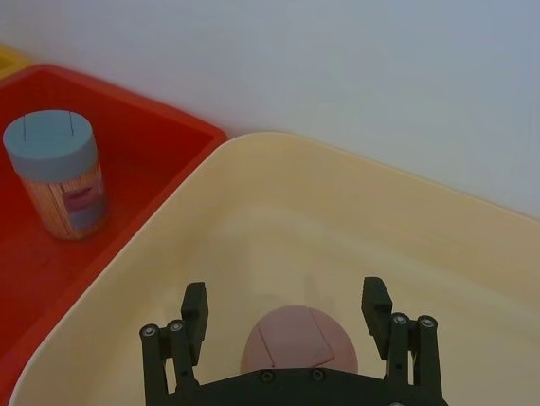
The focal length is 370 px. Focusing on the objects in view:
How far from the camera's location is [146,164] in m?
0.310

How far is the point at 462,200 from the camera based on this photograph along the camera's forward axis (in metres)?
0.245

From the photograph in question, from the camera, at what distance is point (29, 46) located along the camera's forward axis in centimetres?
30.9

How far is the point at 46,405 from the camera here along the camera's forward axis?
14.9 cm

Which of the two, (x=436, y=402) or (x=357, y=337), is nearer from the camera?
(x=436, y=402)

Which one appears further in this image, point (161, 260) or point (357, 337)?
point (357, 337)

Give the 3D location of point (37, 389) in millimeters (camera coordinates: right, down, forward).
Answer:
(-92, 74, 144)

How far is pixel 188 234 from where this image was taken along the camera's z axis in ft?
0.786

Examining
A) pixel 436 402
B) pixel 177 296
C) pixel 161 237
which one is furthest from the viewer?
pixel 177 296

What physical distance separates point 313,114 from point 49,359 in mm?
204

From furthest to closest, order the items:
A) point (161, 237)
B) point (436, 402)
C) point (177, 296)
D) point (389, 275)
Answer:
point (389, 275) > point (177, 296) > point (161, 237) > point (436, 402)

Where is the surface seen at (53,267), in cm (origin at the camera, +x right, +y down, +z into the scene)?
(-14.6, 4.4, 24.8)

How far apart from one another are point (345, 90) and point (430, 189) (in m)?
0.087

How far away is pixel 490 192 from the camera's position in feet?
0.787

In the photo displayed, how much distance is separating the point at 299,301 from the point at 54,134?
0.190 m

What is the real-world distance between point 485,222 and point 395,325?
5.67 inches

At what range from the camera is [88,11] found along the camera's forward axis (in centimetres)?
27.2

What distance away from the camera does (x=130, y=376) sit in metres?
0.206

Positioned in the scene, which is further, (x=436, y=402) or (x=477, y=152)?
(x=477, y=152)

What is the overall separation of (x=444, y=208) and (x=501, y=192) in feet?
0.115

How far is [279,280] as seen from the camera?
10.52 inches

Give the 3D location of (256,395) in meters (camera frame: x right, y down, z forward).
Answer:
(-0.004, 0.054, 0.104)
